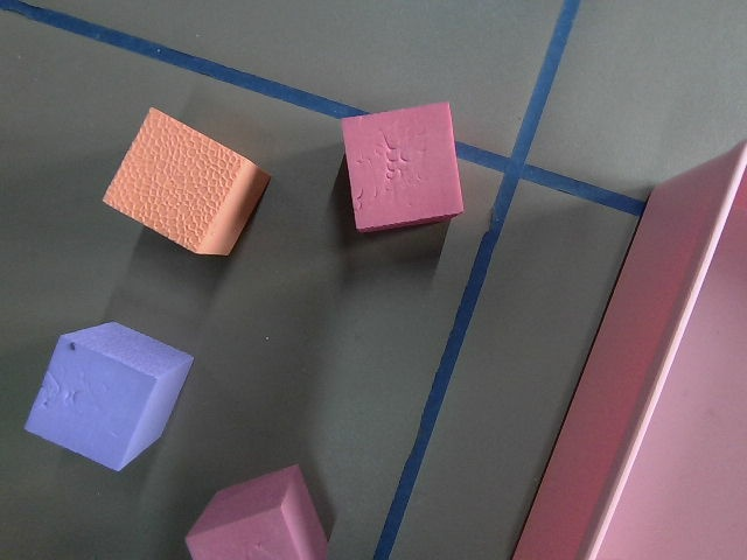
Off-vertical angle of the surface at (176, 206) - 87°
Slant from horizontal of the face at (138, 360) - 86°
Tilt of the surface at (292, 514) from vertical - 2°
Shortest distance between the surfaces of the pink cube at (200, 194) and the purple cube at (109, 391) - 6.9 cm
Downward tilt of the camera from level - 87°
